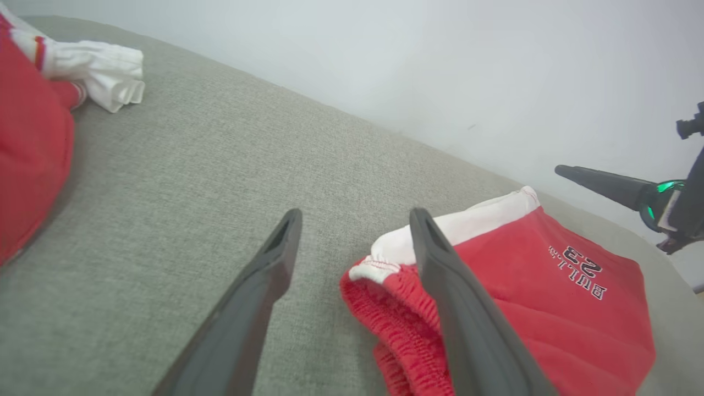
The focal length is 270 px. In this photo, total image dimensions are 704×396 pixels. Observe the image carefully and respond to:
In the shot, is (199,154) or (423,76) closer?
(199,154)

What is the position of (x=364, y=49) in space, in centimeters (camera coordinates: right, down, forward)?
(1.7, -24.8, 40.1)

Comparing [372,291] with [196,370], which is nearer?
[196,370]

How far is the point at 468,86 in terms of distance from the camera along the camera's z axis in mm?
436

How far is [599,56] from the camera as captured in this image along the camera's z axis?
15.54 inches

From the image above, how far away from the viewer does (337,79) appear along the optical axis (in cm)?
43.3

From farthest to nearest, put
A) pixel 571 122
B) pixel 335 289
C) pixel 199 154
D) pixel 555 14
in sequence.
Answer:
pixel 571 122 → pixel 555 14 → pixel 199 154 → pixel 335 289

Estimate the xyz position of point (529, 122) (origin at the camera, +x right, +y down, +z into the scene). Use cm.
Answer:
(32.4, -16.2, 47.6)

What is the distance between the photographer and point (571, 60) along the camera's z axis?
40.2 cm

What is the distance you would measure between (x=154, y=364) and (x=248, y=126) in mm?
178

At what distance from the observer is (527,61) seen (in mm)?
406

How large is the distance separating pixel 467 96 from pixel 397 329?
1.462ft

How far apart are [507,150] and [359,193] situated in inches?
17.17

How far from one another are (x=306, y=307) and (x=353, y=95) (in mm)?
398

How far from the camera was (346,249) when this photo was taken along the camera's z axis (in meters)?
0.176

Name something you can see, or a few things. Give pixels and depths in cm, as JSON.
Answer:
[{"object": "elastic waistband", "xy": [378, 290], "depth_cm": 13.6}]

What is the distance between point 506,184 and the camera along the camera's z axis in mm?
378

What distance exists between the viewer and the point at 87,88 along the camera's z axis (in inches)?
6.35
